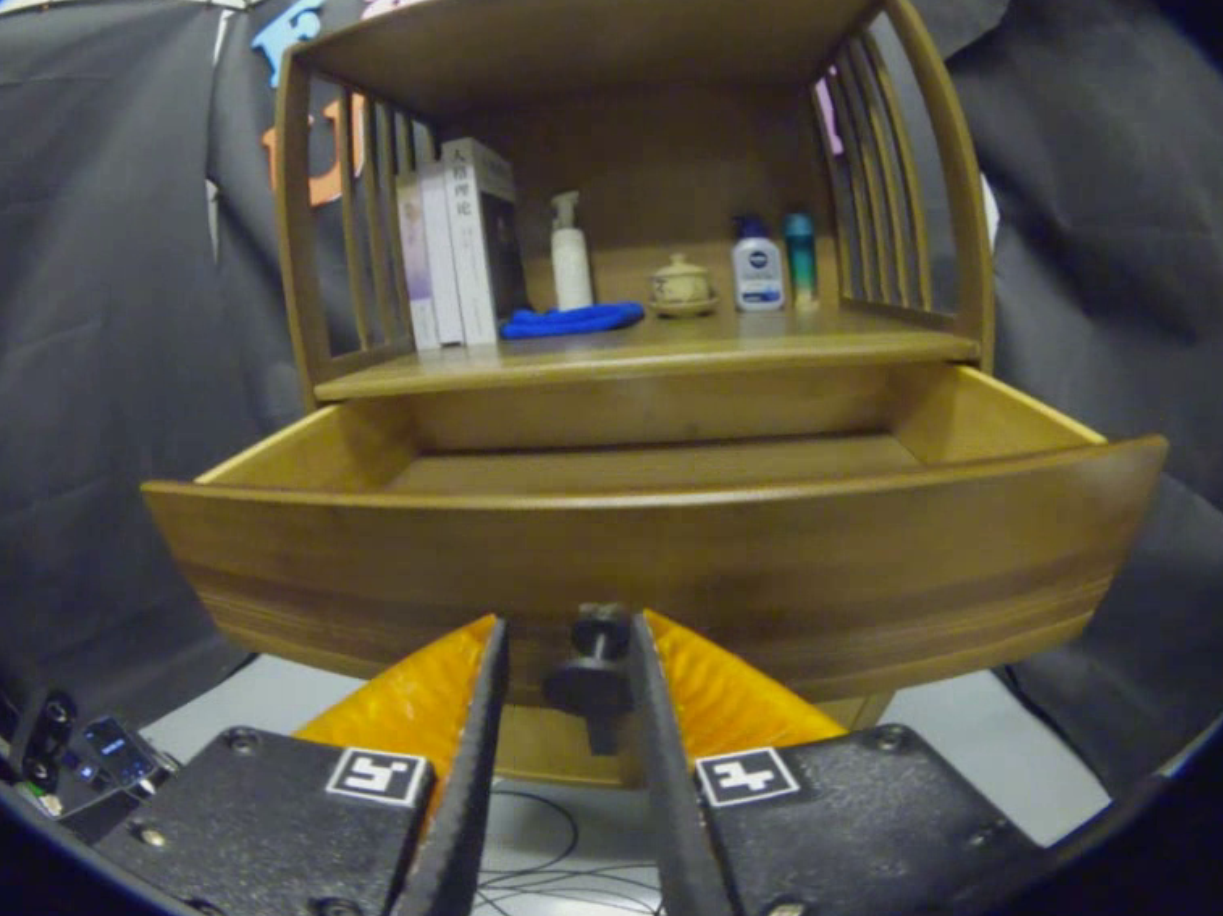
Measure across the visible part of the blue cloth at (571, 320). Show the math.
True span ≈ 16.1 cm
Edges: (502, 326), (644, 314)
Span in the image = sqrt((644 - 502)^2 + (326 - 314)^2) = 143 px
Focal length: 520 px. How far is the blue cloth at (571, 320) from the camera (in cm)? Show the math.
Depth = focal length * true span / span in the image = 520 * 16.1 / 143 = 58.5 cm
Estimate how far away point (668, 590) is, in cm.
16.5
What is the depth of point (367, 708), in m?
0.09
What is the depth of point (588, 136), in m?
0.60
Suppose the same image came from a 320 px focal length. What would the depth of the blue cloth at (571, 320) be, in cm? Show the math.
Depth = focal length * true span / span in the image = 320 * 16.1 / 143 = 36.0 cm
